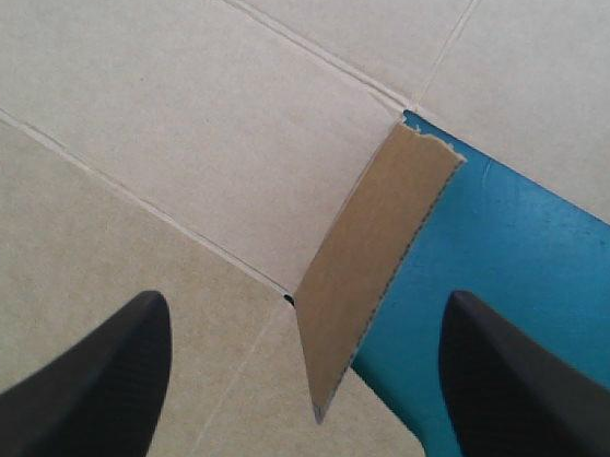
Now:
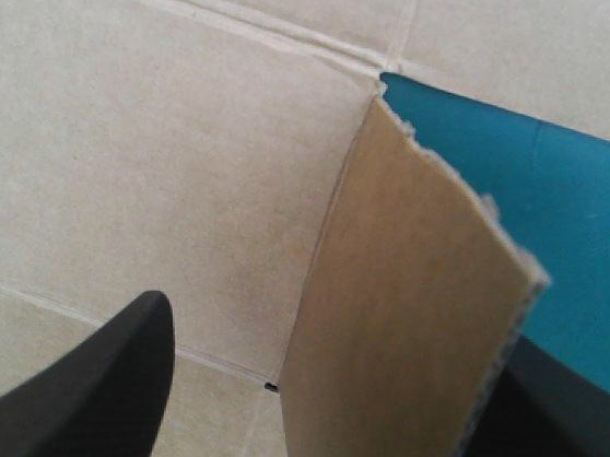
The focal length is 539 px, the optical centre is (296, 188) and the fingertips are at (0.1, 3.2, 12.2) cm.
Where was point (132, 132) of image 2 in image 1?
[248, 113]
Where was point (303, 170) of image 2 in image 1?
[345, 157]
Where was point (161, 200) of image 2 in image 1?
[252, 158]
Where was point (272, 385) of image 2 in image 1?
[289, 296]
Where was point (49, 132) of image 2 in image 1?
[197, 102]
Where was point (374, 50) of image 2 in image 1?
[403, 97]
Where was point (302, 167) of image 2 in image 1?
[345, 155]
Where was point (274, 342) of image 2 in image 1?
[298, 267]
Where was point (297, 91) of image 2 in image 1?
[354, 110]
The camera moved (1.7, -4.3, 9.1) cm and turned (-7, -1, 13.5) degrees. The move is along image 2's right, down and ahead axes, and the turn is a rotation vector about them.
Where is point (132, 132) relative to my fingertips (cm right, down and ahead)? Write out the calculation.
Same point in image 1: (248, 113)
Lens distortion: small
With the camera's turn undone = (248, 113) rotated by (7, 1, -13.5) degrees = (232, 58)
Disparity in x = 232 - 132 = 100 px
Pixels from centre = 232 - 296 = -64 px
Depth = (focal length · move right - pixels from centre · move ahead) / disparity = (539 · 1.7 - (-64) · 9.1) / 100 = (916.3 - (-582.4)) / 100 = 1498.7 / 100 = 15.0 cm
Right of the camera = (x - centre x) · depth / focal length = (132 - 296) · 15.0 / 539 = -4.6 cm
Down from the camera = (y - centre y) · depth / focal length = (132 - 188) · 15.0 / 539 = -1.6 cm
From the fingertips = (right, down, depth) - fingertips = (-4.6, -1.6, 15.0) - (0.1, 3.2, 12.2) = (-4.7, -4.8, 2.8) cm
Would closing now pinch that exact spot? no
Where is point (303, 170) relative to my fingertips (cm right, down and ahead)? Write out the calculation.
Same point in image 1: (345, 157)
Lens distortion: small
With the camera's turn undone = (345, 157) rotated by (7, 1, -13.5) degrees = (339, 79)
Disparity in y = 79 - 170 = -91 px
Pixels from centre = 79 - 188 = -109 px
Depth = (focal length · move down - pixels from centre · move ahead) / disparity = (539 · (-4.3) - (-109) · 9.1) / (-91) = (-2317.7 - (-991.9)) / (-91) = -1325.8 / (-91) = 14.6 cm
Right of the camera = (x - centre x) · depth / focal length = (303 - 296) · 14.6 / 539 = 0.2 cm
Down from the camera = (y - centre y) · depth / focal length = (170 - 188) · 14.6 / 539 = -0.5 cm
From the fingertips = (right, down, depth) - fingertips = (0.2, -0.5, 14.6) - (0.1, 3.2, 12.2) = (0.1, -3.7, 2.4) cm
Would closing now pinch that exact spot? no
